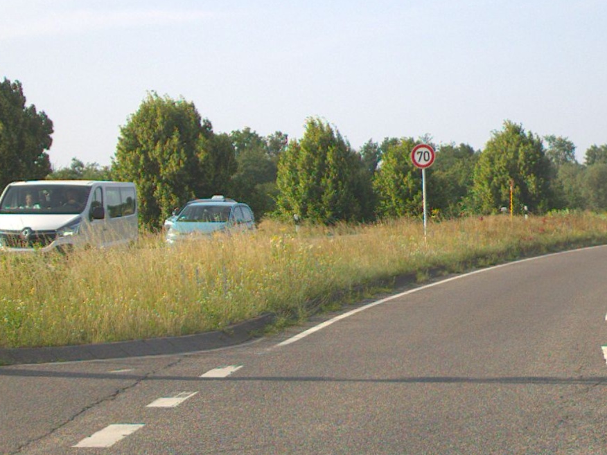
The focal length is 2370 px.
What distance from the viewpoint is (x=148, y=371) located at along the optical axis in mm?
21487

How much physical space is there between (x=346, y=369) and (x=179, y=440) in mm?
6469

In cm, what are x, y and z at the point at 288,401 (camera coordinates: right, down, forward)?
(-12, 135, 1857)

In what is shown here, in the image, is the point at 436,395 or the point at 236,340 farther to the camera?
the point at 236,340

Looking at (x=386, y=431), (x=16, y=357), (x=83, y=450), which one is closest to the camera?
(x=83, y=450)

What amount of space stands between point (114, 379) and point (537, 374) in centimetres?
377

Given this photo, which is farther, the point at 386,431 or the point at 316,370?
the point at 316,370

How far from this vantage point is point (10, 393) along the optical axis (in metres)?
18.8

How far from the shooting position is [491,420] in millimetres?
16972

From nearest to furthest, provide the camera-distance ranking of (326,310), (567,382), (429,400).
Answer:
(429,400) → (567,382) → (326,310)

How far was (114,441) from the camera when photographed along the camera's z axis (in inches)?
610

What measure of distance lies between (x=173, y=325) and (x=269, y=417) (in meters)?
7.65

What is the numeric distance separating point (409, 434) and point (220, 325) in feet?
32.5

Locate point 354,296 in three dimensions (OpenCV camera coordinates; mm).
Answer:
(734, 983, 34365)

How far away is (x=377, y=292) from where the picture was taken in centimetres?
3710

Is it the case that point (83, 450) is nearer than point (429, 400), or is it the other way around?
point (83, 450)

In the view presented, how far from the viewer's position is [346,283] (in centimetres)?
3579

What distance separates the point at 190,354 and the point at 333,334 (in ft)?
13.6

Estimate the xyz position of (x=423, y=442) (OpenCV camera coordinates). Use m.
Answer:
(0.77, 1.38, 15.30)

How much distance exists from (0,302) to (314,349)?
3311 millimetres

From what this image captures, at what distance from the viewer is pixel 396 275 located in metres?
41.7

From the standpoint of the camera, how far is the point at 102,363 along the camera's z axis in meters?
22.1

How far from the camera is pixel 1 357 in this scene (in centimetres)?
2170
